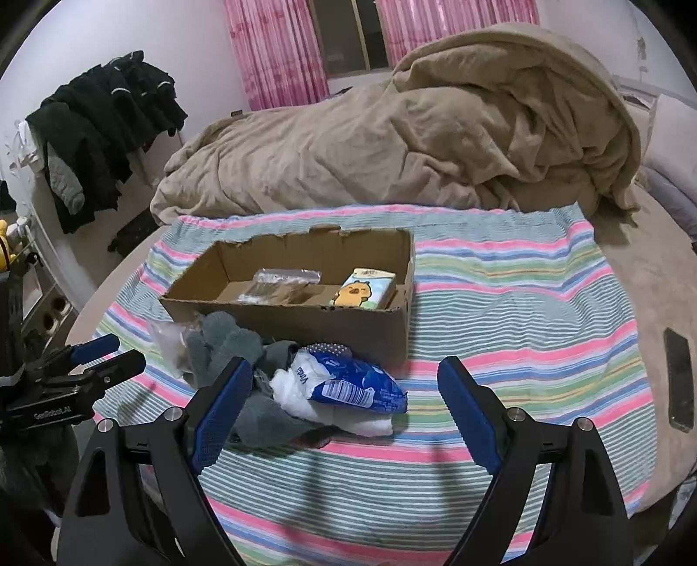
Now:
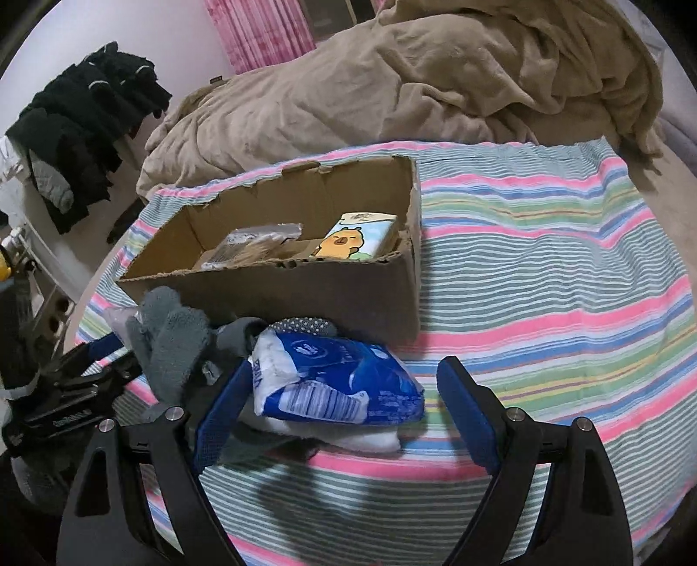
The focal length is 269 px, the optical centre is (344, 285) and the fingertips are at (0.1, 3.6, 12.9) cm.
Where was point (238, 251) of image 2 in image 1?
[271, 289]
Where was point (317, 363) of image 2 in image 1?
[341, 370]
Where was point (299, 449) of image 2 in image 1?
[317, 436]
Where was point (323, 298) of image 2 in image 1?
[343, 332]
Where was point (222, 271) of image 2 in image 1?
[267, 306]
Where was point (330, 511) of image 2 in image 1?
[338, 486]
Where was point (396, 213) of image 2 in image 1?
[395, 273]
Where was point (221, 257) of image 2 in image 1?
[256, 292]
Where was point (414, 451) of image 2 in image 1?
[401, 440]
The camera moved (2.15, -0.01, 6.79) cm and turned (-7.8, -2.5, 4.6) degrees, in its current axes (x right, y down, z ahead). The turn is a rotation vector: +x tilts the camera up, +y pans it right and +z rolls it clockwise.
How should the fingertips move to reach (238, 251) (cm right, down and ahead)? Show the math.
Match in image 1: (271, 289)
Lens distortion: too large to triangulate
Depth by eye ≈ 20.4 cm
Right of the camera ≈ -8.6 cm
Down from the camera ≈ -2.8 cm
From the fingertips = (right, down, depth) − fingertips = (-8.6, -2.8, 20.4) − (0.1, 3.6, 12.9) = (-8.7, -6.4, 7.5) cm
Between the fingers? no
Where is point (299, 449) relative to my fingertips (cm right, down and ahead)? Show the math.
Match in image 1: (317, 436)
Lens distortion: noticeable, but triangulation still works here
Corrected for the turn = (317, 436) rotated by (7.8, 2.5, -4.6) degrees = (340, 392)
Disparity in y = 392 − 449 = -57 px
Pixels from centre = 392 − 285 = 107 px
Depth = (focal length × move down − pixels from centre × move ahead) ÷ disparity = (269 × (-0.01) − 107 × 6.79) ÷ (-57) = (-2.69 − 726.53) ÷ (-57) = -729.22 ÷ (-57) = 12.8 cm
Right of the camera ≈ -2.5 cm
Down from the camera ≈ 9.1 cm
From the fingertips = (right, down, depth) − fingertips = (-2.5, 9.1, 12.8) − (0.1, 3.6, 12.9) = (-2.6, 5.5, -0.1) cm
Between the fingers? no
